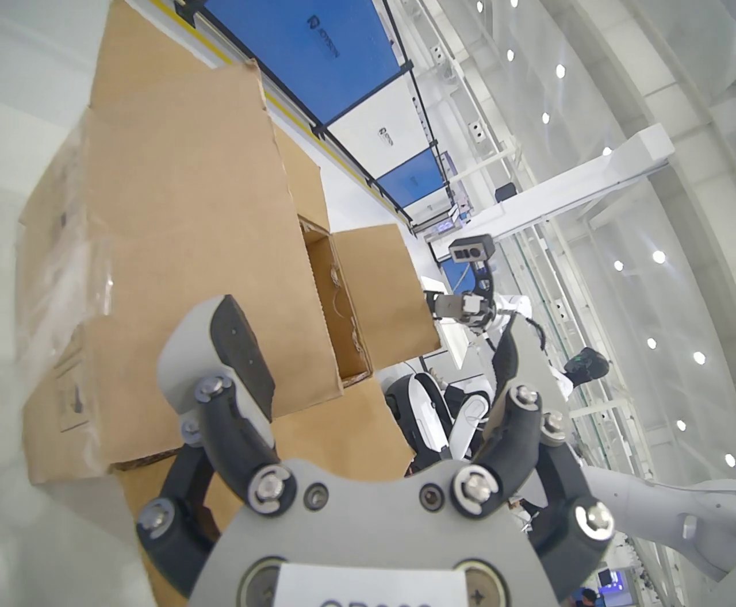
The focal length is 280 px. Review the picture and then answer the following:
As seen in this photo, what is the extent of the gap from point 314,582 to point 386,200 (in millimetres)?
5166

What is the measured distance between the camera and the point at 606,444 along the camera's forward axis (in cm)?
638.9

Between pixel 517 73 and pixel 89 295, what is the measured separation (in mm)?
9853

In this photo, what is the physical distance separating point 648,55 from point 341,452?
875.6cm

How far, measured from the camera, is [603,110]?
5.831 metres

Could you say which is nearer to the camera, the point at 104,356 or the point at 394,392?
the point at 104,356

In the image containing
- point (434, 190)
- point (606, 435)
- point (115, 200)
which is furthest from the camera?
point (606, 435)

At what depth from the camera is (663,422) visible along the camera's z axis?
5.862 m

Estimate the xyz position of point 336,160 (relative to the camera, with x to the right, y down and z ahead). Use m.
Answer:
(-0.455, -1.692, 3.203)

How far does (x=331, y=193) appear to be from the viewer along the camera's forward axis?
273.1 centimetres

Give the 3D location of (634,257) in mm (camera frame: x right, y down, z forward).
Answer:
(5844, -1027, 5864)

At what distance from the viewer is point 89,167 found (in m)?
0.155

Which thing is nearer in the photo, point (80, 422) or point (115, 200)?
point (80, 422)

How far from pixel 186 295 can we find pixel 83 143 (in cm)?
12.0

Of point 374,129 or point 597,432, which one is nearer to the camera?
point 374,129

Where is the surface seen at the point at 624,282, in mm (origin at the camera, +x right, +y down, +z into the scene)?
(5795, -483, 6095)

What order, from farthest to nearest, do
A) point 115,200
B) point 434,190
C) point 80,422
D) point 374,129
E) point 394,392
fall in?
point 434,190
point 374,129
point 394,392
point 115,200
point 80,422

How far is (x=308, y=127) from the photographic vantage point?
2.739 metres

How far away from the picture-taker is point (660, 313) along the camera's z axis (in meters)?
5.658

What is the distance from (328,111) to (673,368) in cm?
874.6

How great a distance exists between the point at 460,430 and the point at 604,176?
675.7 cm

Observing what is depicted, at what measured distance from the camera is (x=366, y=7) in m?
1.919

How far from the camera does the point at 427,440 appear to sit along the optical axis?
1.782 m
